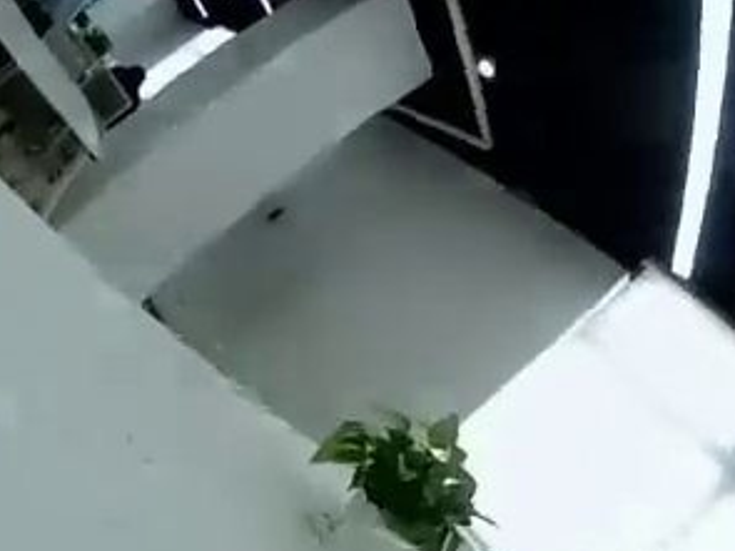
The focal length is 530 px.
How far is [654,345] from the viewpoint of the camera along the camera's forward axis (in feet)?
7.956

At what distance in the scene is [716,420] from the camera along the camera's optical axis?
2.091 m

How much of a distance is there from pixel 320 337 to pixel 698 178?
2.188 m

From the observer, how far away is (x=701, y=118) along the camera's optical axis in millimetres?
1579

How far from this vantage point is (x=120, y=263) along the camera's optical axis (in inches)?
104.99

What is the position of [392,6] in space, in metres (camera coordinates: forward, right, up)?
(2.688, 0.093, 1.518)

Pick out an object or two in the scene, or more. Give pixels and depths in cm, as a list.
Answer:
- small green leafy plant (412, 472): 100.1 cm

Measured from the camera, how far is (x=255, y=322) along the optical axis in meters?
3.286

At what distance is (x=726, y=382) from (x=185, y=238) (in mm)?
2987

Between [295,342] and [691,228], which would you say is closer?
[691,228]

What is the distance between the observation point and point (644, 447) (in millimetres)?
2154

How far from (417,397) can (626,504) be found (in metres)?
1.191

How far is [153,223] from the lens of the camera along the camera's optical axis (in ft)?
8.749

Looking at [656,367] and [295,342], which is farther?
[295,342]

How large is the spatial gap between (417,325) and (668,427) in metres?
1.457

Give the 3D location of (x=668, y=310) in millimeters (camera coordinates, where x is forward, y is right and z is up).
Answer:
(2500, 1612, -154)

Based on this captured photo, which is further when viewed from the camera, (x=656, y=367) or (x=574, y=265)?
(x=574, y=265)

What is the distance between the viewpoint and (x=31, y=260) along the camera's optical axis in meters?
0.718
